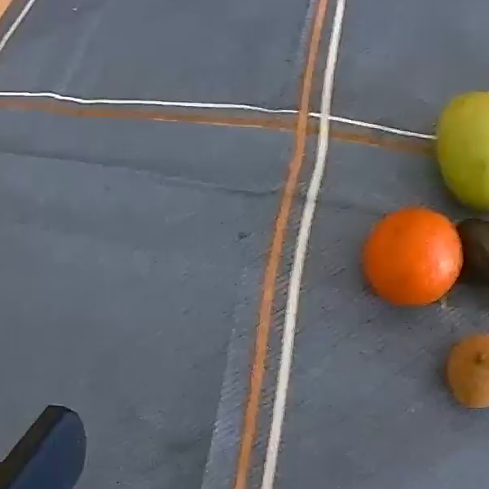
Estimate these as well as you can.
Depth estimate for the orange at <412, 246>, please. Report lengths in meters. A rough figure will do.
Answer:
0.17 m
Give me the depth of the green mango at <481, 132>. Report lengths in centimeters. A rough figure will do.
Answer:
18 cm
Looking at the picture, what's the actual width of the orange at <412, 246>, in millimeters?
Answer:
36 mm
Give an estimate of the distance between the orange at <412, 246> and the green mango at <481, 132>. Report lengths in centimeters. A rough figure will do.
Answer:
6 cm
